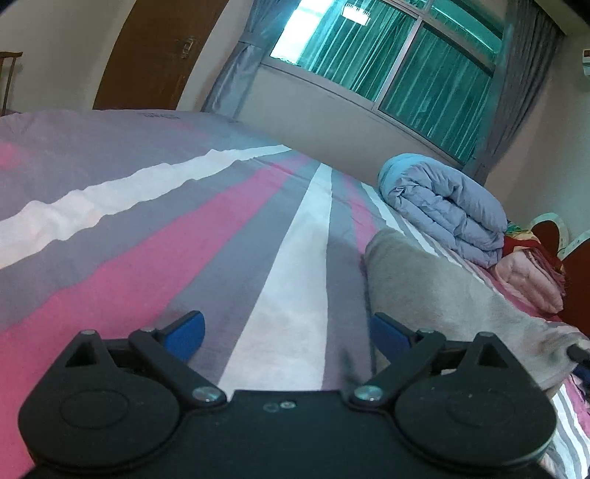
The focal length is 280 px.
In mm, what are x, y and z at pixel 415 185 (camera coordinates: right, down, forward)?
(415, -225, 859)

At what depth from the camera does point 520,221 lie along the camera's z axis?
1436mm

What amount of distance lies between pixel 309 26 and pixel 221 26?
603mm

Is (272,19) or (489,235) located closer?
(489,235)

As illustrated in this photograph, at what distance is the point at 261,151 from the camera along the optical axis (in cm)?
75.1

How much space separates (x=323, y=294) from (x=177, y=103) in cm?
189.5

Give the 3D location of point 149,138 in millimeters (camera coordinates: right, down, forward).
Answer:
(-254, -199, 410)

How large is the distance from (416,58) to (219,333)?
2.108 metres

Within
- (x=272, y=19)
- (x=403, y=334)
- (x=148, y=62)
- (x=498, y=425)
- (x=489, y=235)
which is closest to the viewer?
(x=498, y=425)

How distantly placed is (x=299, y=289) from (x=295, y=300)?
0.060 ft

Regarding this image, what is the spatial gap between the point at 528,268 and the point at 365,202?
77.5 cm

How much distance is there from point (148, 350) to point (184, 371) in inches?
0.72

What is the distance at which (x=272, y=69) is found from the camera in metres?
1.477

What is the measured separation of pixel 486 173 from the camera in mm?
1550

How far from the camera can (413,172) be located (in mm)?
852

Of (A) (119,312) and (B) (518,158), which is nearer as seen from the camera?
(A) (119,312)

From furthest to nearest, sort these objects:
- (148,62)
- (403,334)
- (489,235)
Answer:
(148,62) → (489,235) → (403,334)

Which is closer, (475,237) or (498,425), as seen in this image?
(498,425)

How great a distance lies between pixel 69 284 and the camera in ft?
0.392

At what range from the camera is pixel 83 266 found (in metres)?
0.135

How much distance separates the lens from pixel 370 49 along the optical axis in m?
1.456

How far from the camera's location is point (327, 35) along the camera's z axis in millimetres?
1446

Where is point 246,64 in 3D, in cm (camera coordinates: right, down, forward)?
(-28.4, -112.7, 136.6)
